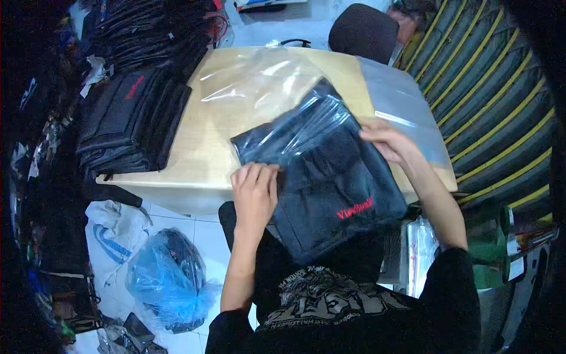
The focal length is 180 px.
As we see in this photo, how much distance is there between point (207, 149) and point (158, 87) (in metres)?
0.223

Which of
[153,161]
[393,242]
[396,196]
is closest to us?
[396,196]

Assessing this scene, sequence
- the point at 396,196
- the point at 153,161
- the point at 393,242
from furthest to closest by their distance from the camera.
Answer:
1. the point at 393,242
2. the point at 153,161
3. the point at 396,196

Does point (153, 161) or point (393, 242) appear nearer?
point (153, 161)

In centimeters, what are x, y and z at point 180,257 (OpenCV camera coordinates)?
(-61.4, 43.5, 85.0)

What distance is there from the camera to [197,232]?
1043 mm

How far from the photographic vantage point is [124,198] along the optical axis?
3.011 feet

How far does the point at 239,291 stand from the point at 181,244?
85.2 cm

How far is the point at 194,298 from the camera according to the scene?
748 millimetres

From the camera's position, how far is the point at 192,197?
1061 mm

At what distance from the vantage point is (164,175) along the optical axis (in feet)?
1.177

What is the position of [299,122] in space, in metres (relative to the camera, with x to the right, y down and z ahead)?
(0.022, -0.110, 0.326)

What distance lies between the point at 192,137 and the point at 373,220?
45.1 centimetres

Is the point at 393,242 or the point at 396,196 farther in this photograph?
the point at 393,242

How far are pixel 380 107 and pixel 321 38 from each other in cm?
93.7

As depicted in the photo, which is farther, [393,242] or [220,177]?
[393,242]

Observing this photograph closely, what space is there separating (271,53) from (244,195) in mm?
425

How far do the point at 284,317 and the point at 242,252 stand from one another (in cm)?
13.9

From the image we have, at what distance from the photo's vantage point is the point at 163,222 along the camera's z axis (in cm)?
102.6

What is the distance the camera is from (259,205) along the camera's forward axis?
0.960ft

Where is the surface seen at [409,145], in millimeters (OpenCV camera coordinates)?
(219, -65, 267)

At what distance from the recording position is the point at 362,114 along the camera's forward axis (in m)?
0.460

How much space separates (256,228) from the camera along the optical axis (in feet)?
0.996
